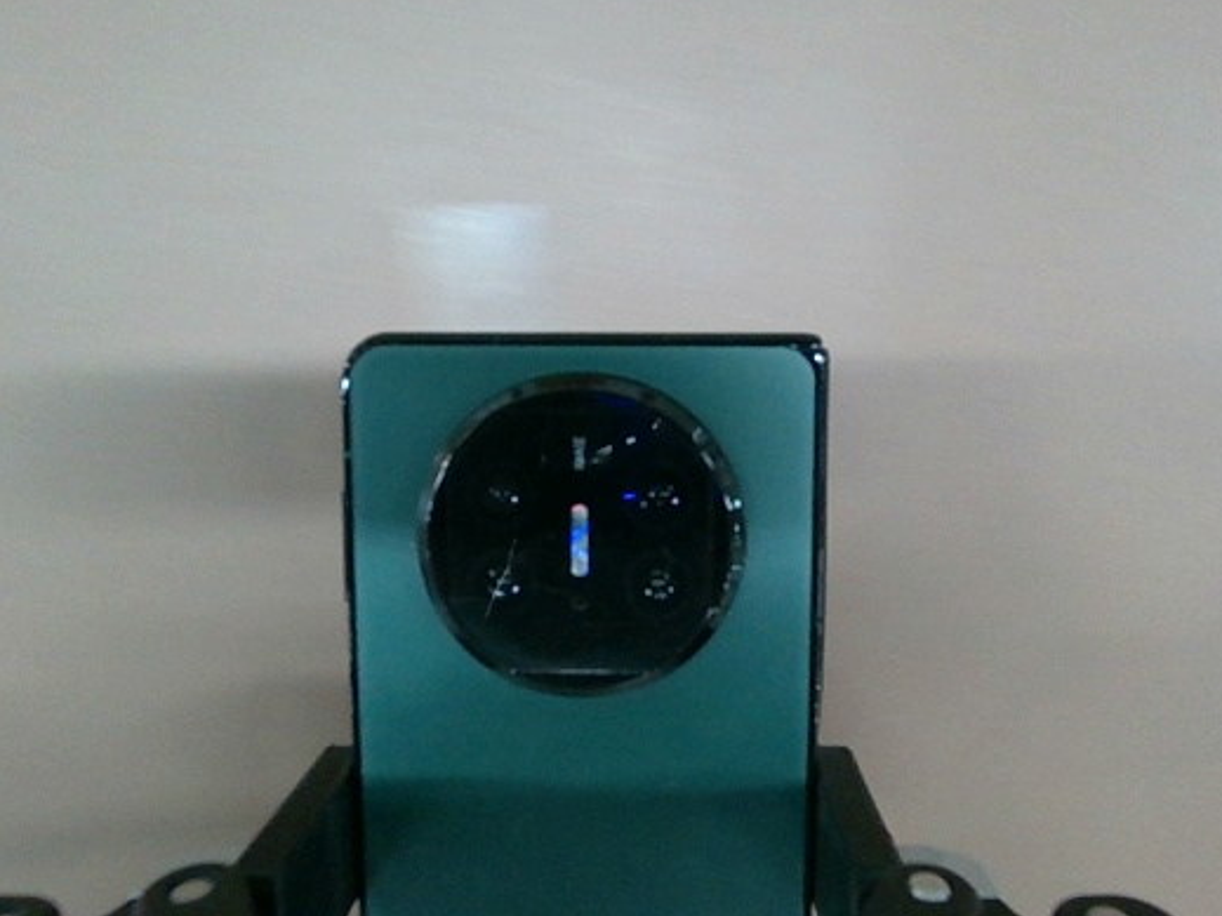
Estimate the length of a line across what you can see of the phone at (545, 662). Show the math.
Physical span: about 6.8 cm
Opposite edges: (354, 662), (818, 662)
Apparent span = 818 - 354 = 464 px
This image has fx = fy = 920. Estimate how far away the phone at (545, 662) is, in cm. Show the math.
Distance from the camera = focal length * physical span / apparent span = 920 * 6.8 / 464 = 13.5 cm
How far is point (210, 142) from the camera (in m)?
0.19
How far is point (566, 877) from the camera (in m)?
0.14
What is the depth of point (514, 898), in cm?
13.7
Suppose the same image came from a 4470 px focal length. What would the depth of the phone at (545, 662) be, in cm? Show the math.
Distance from the camera = focal length * physical span / apparent span = 4470 * 6.8 / 464 = 65.5 cm
